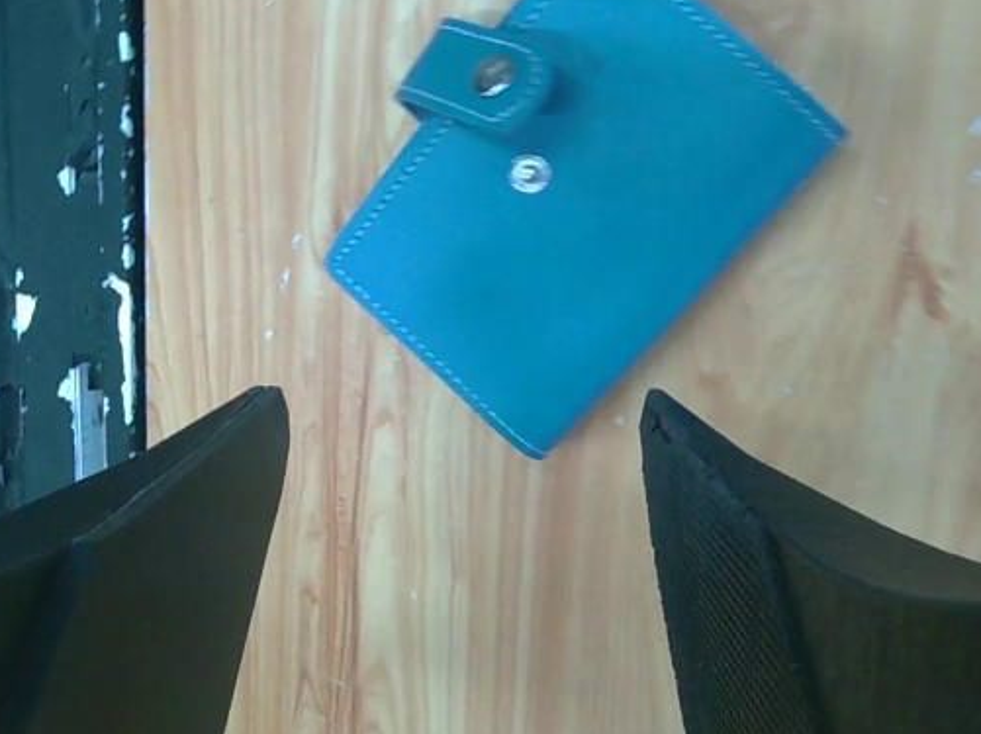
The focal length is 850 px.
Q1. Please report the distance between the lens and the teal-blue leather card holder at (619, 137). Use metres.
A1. It's 0.186m away.

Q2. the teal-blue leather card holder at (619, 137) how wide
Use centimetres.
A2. 10.3cm or so.

